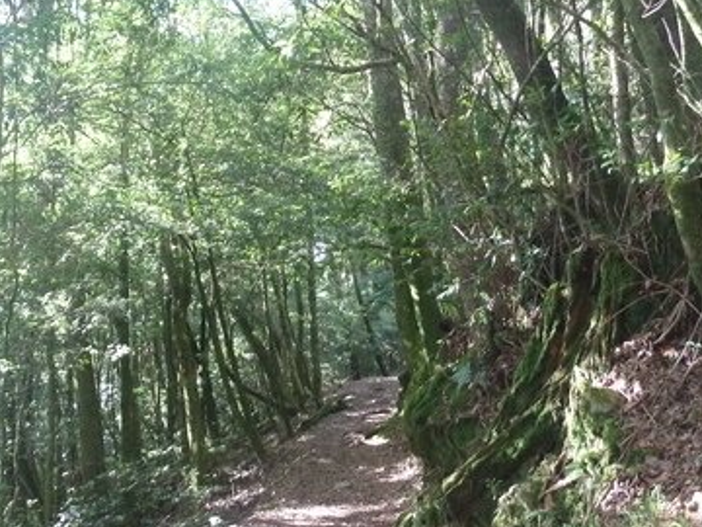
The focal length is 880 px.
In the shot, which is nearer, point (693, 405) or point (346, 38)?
point (693, 405)

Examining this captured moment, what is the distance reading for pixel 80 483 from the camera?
15.4 m

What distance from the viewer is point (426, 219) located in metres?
8.63

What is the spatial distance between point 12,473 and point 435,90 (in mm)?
9519

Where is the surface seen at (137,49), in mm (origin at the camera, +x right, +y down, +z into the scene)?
(-2946, -2943, 12080)

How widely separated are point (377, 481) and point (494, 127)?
20.1 ft

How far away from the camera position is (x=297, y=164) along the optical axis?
13034 millimetres

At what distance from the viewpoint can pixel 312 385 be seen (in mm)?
19762

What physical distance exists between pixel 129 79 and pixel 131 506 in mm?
6313

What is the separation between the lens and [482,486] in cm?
698

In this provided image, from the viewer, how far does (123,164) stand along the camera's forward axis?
13451mm

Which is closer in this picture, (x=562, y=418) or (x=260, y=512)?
(x=562, y=418)

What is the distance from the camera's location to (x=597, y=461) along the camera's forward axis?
19.1 feet

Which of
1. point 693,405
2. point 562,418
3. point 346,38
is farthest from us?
point 346,38

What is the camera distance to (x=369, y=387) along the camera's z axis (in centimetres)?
2167

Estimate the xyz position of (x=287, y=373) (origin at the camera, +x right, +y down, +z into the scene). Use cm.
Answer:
(-142, 247, 1971)

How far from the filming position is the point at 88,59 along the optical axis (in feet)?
37.5

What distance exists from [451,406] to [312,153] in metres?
6.62

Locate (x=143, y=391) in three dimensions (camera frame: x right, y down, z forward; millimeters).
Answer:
(-5095, 3132, 21503)

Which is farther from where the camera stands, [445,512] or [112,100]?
[112,100]

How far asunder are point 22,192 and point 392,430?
6.88 meters

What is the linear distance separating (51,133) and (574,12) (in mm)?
7664

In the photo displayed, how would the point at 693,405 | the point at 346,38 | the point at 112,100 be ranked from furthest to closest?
the point at 112,100 > the point at 346,38 > the point at 693,405
